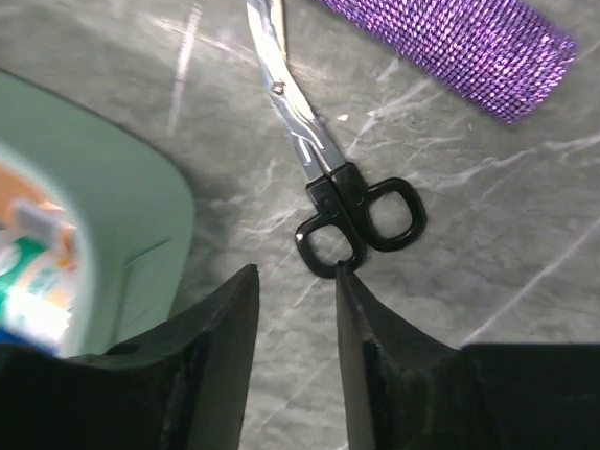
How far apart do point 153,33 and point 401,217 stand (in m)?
0.145

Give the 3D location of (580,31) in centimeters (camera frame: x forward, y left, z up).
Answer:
(16.2, -11.4, 7.8)

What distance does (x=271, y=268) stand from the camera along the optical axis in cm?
21.0

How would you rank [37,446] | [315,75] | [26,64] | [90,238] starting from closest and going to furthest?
[37,446] < [90,238] < [315,75] < [26,64]

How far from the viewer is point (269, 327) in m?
0.218

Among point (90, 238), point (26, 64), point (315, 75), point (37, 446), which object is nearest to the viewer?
point (37, 446)

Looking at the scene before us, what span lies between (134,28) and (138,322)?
135 millimetres

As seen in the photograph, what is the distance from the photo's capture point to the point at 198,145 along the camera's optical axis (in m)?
0.201

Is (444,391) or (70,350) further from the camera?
(70,350)

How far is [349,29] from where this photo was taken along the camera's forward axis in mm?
176

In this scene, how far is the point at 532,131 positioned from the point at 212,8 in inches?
5.96

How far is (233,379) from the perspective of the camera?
0.107 meters

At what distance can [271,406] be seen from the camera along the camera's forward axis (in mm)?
229

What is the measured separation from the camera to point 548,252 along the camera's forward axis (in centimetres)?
18.4

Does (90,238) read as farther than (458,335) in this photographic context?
No

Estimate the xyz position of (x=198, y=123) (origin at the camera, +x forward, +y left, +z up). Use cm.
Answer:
(19.9, 4.9, 4.9)

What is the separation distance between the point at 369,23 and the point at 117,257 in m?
0.124

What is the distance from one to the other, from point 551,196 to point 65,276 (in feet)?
0.713

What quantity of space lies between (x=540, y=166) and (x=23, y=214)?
21.8 centimetres

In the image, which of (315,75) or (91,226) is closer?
(91,226)

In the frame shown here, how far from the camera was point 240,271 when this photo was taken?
0.137 meters

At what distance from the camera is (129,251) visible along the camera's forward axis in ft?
0.492

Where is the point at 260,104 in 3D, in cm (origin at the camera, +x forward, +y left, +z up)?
(19.1, 1.8, 5.6)
